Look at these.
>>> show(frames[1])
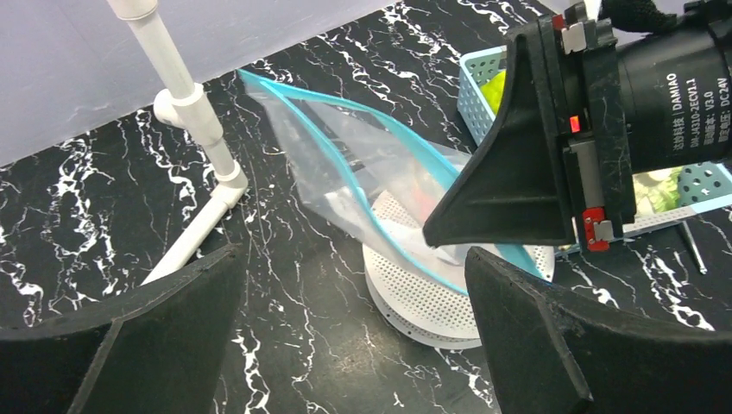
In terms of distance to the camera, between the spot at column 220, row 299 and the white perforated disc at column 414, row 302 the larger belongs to the white perforated disc at column 414, row 302.
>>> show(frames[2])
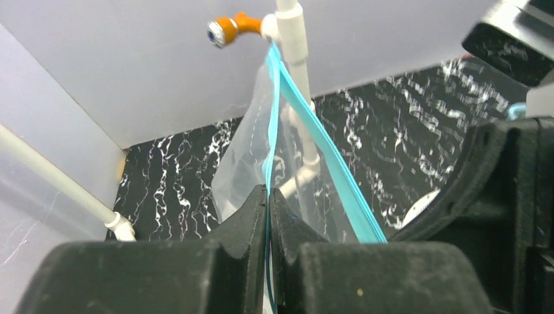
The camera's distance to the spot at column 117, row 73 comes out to 62 cm.
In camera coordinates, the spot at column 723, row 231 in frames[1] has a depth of 45 cm.
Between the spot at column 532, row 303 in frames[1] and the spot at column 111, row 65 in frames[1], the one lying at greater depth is the spot at column 111, row 65 in frames[1].
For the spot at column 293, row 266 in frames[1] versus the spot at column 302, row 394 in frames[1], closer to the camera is the spot at column 302, row 394 in frames[1].
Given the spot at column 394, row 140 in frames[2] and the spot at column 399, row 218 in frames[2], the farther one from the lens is the spot at column 394, row 140 in frames[2].
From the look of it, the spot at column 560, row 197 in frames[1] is 17 cm from the camera.
